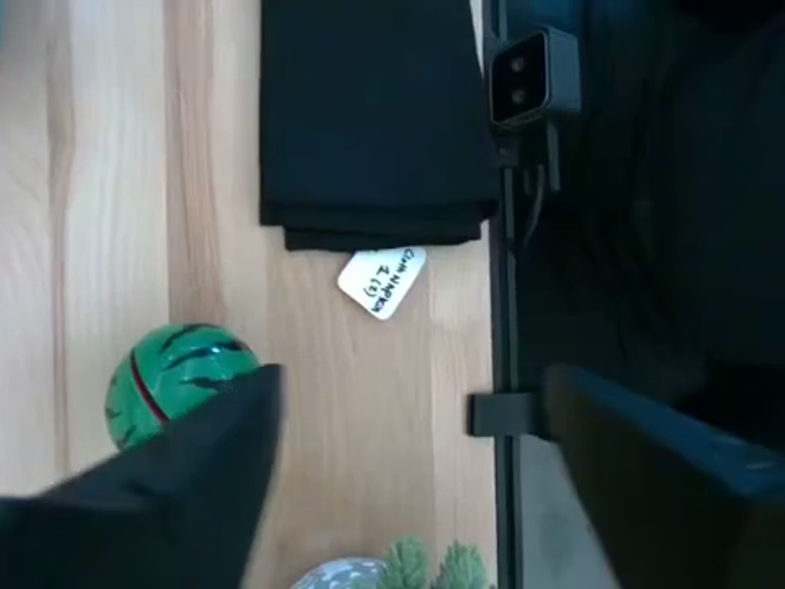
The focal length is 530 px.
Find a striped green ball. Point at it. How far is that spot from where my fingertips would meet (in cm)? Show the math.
Where the fingertips would meet: pixel (421, 393), depth ≈ 11.0 cm
Striped green ball: pixel (177, 385), depth ≈ 18.9 cm
Forward = object depth - fingertip depth = 18.9 - 11.0 = 7.9 cm
Right of the fingertips ≈ -8.0 cm
Down from the fingertips ≈ 1.1 cm
Total distance = √(forward² + right² + down²) = √(7.9² + (-8.0)² + 1.1²) = 11.3 cm
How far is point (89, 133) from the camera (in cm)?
22.6
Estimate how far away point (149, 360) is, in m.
0.19
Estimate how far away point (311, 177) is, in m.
0.26
